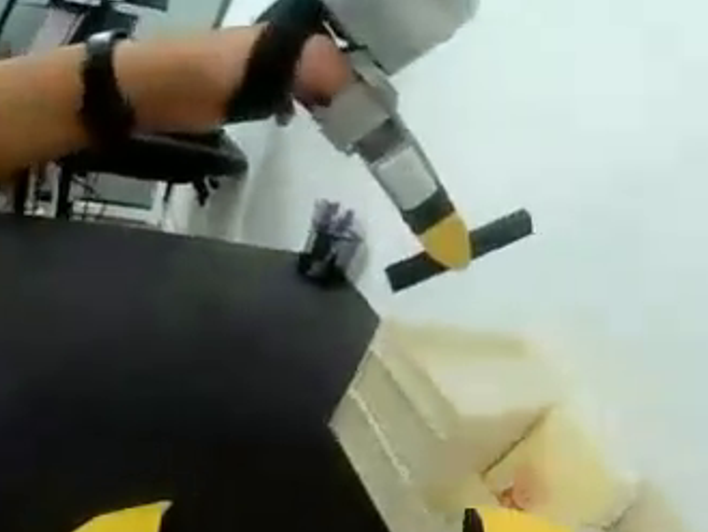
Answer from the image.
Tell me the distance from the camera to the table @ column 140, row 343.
0.486 meters
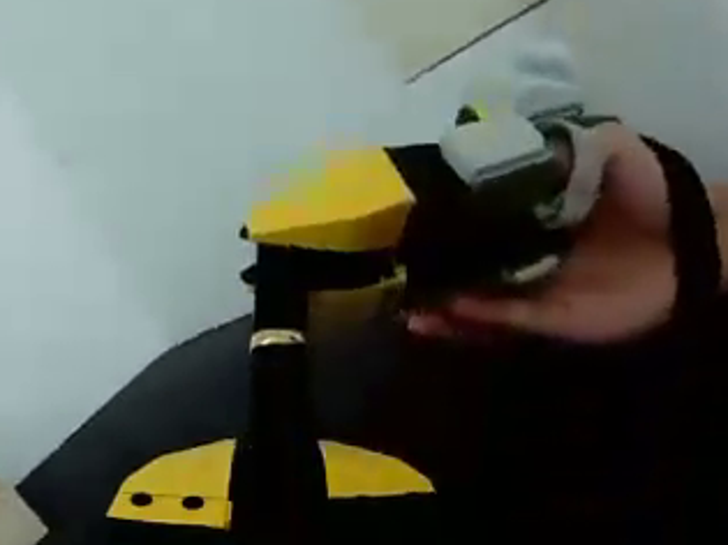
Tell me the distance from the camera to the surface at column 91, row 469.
0.403 meters
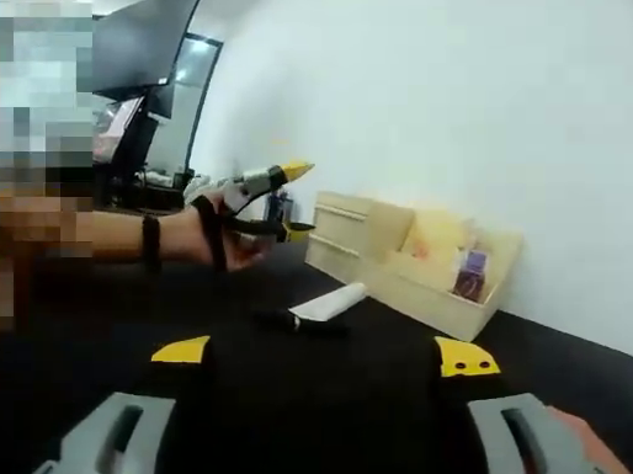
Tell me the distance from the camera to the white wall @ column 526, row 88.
0.329 meters
